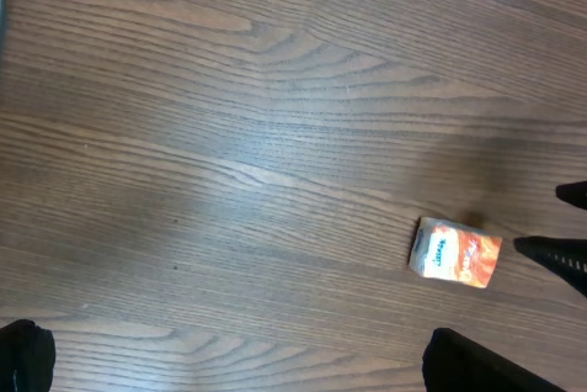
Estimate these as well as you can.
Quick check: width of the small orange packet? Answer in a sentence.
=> The true width of the small orange packet is 5.4 centimetres.
